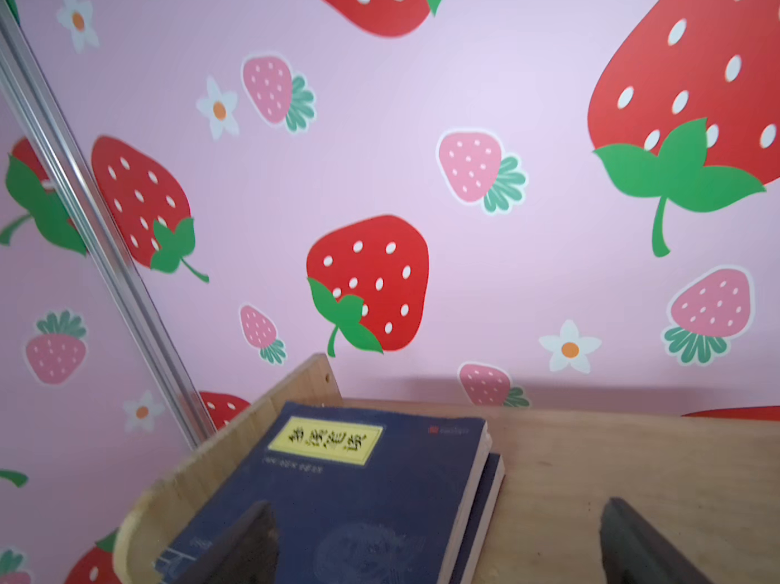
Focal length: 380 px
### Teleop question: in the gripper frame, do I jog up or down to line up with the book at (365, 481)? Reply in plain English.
To aim directly at the book at (365, 481), the end effector must shift, in its own frame, down.

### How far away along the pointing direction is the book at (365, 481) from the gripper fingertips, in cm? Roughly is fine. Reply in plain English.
Along where the gripper points, the separation between its tips and the book at (365, 481) is 11 cm.

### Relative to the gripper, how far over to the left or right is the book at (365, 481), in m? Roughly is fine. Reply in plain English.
Measured left/right from the fingertips, the book at (365, 481) sits 0.05 m left.

